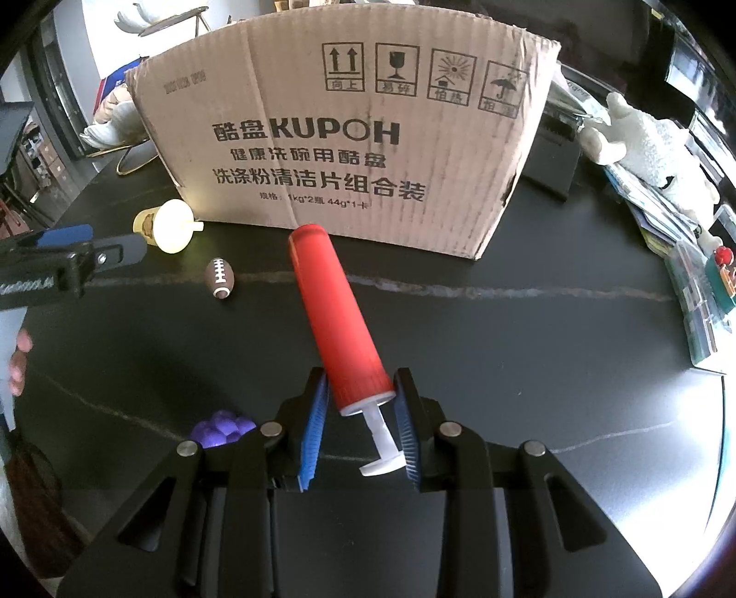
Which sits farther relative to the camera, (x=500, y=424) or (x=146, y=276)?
(x=146, y=276)

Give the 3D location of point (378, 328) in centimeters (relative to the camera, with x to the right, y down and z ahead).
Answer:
(1.0, 1.6, 16.4)

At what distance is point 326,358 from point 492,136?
0.122 m

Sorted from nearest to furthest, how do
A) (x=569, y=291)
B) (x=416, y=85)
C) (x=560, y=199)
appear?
(x=416, y=85) < (x=569, y=291) < (x=560, y=199)

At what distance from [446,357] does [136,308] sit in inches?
9.14

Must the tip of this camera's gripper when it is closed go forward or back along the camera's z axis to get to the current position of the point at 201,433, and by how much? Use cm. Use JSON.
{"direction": "back", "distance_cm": 2.0}

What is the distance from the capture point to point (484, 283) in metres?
0.176

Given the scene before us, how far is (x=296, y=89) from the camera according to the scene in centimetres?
10.0

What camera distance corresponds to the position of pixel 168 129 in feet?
0.405

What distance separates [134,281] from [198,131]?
0.479 feet

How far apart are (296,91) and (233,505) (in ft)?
0.496

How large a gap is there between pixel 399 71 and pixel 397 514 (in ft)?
0.660

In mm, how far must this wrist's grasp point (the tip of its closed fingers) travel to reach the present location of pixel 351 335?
26

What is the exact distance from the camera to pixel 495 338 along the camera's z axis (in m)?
0.157

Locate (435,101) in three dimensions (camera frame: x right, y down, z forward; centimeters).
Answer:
(3.1, -8.2, 9.3)

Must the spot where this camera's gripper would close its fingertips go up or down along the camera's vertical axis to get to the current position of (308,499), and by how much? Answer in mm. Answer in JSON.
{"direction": "down", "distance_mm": 65}

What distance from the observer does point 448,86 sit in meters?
0.085

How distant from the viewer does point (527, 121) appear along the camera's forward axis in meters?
0.087

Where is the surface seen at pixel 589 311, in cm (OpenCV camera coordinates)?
(17.3, 0.8, 16.3)

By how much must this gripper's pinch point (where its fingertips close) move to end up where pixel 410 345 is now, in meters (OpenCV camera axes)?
(0.027, -0.011, 0.029)

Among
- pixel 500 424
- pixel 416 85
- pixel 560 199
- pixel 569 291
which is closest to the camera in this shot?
pixel 416 85

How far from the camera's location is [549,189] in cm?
22.4

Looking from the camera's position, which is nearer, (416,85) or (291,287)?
(416,85)

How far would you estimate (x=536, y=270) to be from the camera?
18.1cm

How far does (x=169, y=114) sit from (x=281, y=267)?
13.1 centimetres

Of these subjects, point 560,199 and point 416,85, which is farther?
point 560,199

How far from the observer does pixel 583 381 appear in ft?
0.454
